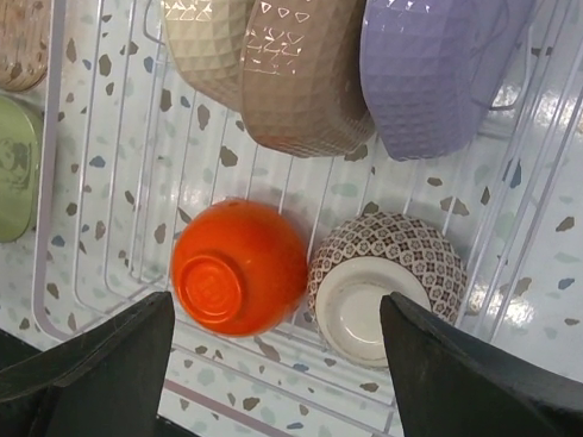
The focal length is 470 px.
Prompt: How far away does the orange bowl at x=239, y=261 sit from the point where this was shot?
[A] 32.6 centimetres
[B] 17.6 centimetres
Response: [A] 32.6 centimetres

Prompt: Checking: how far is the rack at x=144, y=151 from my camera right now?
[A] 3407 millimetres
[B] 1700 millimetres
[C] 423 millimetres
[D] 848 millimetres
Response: [C] 423 millimetres

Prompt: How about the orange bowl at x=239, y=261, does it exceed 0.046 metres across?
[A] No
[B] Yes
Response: [B] Yes

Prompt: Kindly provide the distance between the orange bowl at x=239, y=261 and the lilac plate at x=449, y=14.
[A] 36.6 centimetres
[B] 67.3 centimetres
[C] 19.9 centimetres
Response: [C] 19.9 centimetres

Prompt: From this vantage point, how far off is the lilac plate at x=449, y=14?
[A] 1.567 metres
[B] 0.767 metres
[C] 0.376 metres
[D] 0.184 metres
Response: [D] 0.184 metres

